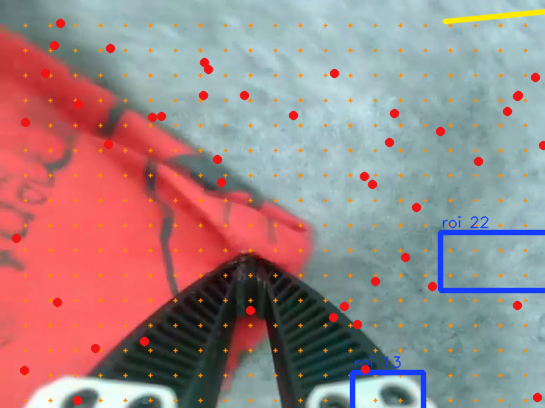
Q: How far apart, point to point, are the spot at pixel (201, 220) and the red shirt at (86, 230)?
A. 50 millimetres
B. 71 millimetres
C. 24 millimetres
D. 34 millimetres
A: D.
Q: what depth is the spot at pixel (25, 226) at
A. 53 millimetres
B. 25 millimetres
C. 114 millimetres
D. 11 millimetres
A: C.
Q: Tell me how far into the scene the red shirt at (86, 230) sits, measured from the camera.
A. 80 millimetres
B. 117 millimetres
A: B.
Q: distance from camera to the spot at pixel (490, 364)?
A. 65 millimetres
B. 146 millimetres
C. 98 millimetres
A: B.
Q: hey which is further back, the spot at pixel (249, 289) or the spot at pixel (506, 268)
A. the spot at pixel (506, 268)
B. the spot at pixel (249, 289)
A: A.
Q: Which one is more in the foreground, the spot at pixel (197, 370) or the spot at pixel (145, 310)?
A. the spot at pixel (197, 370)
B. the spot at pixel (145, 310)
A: A.
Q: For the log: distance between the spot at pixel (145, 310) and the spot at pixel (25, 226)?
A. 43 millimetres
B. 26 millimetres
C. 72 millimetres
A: A.
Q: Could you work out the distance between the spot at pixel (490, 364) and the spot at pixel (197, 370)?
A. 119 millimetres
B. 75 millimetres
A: A.
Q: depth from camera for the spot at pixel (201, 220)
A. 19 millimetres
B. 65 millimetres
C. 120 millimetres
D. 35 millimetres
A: C.
